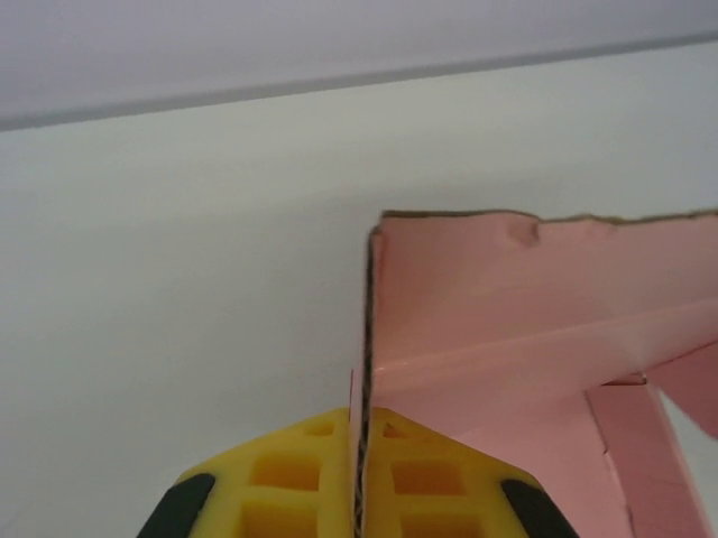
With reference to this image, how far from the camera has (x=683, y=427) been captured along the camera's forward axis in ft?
0.855

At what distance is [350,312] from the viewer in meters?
0.292

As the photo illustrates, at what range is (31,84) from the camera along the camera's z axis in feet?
1.251

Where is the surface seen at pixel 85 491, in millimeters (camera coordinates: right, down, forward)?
(-141, 116, 228)

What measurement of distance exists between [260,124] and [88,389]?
0.250m

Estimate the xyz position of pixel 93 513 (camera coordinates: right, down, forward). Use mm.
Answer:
(-134, 125, 222)

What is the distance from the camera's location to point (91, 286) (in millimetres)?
294

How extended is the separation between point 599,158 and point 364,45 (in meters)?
0.250

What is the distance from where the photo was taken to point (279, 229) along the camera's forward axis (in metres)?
0.327

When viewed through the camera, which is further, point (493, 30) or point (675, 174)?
point (493, 30)

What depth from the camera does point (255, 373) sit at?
0.266m

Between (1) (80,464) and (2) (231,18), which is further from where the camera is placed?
(2) (231,18)

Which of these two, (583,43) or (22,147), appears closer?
(22,147)

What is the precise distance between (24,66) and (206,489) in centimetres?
45.0

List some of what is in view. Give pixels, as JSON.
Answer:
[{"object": "box floor", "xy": [539, 471]}]

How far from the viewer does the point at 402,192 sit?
35.2 centimetres

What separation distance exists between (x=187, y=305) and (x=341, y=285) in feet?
0.337

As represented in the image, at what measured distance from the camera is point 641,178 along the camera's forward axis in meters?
0.372
